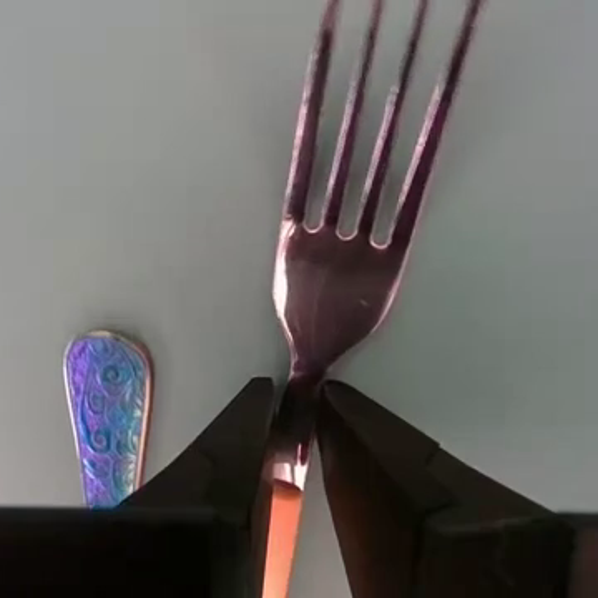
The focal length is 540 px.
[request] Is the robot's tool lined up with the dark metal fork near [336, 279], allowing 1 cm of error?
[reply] nope
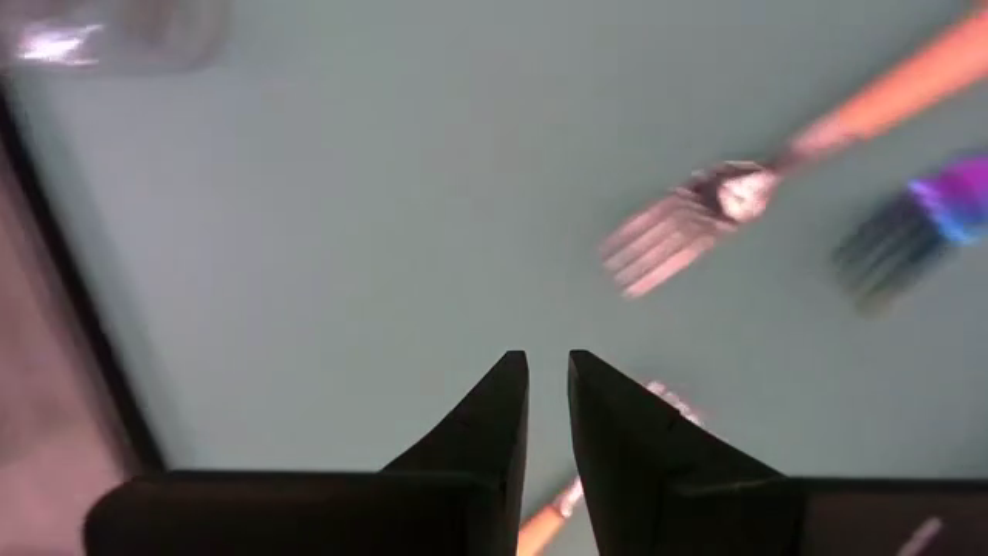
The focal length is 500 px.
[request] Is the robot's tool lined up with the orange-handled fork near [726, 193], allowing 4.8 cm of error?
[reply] nope
